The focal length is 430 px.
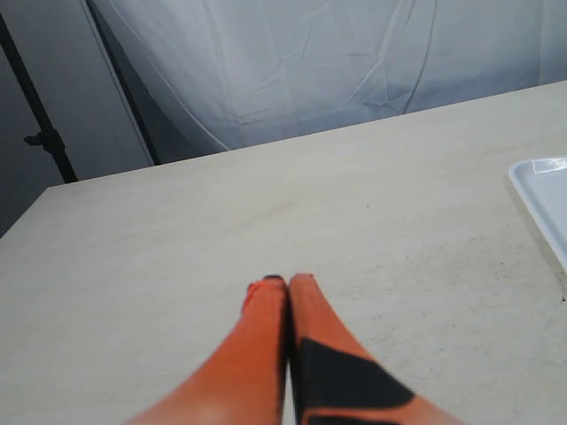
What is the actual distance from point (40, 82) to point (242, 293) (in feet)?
2.256

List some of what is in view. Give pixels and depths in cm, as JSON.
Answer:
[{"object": "dark stand", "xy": [41, 133], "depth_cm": 75.4}]

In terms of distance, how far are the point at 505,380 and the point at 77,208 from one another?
58.5cm

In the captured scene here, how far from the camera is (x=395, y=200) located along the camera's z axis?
501mm

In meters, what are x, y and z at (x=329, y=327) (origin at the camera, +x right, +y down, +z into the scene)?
(0.009, 0.027, 0.087)

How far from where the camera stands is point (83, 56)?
78.7cm

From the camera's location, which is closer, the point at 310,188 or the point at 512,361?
the point at 512,361

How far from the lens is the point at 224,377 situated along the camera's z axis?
71mm

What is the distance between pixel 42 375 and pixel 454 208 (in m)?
0.422

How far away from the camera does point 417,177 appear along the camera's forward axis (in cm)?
53.4

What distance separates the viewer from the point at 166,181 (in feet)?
2.187

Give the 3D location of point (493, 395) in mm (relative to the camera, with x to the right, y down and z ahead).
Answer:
(138, 132, 287)

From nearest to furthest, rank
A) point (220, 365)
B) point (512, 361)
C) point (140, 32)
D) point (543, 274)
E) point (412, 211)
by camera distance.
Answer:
1. point (220, 365)
2. point (512, 361)
3. point (543, 274)
4. point (412, 211)
5. point (140, 32)

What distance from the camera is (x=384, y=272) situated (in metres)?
0.403

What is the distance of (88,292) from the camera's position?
468 mm

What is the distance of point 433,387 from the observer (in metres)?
0.300

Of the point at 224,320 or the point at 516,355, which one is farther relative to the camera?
the point at 224,320

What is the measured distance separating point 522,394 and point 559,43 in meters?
0.651
